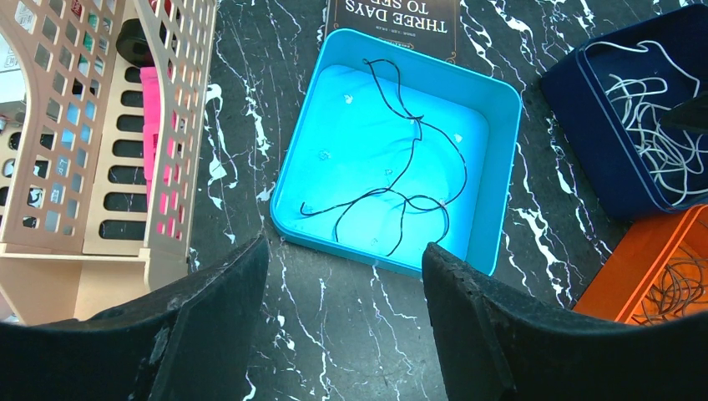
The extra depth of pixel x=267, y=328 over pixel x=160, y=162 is 7 cm.
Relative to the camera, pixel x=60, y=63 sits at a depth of 25 cm.
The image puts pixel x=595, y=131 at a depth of 35 cm.
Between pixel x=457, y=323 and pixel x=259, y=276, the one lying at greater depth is pixel x=259, y=276.
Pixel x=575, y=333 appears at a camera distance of 5 cm.
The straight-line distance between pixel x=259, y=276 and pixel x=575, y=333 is 11 cm.
